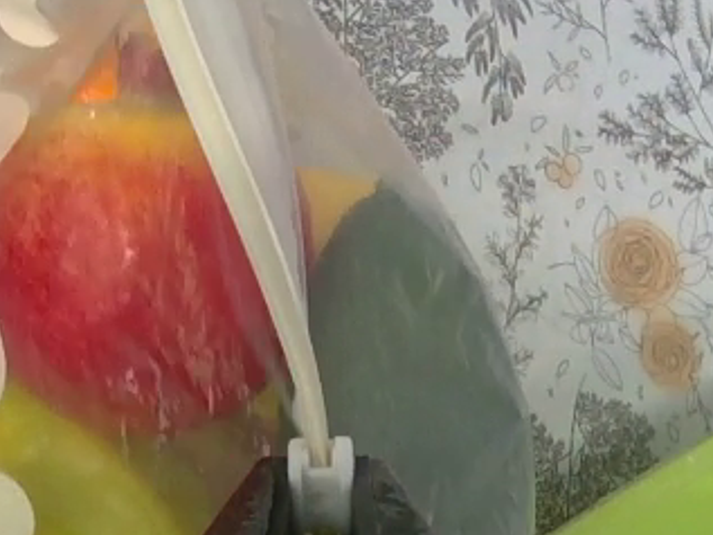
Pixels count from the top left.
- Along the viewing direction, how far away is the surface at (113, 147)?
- 17.5 centimetres
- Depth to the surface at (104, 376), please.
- 17.1 centimetres
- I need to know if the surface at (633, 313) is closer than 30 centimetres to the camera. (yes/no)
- No
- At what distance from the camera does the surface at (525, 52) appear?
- 43.1 centimetres
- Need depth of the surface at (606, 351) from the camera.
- 41.2 centimetres
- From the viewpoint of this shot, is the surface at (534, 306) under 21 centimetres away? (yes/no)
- No
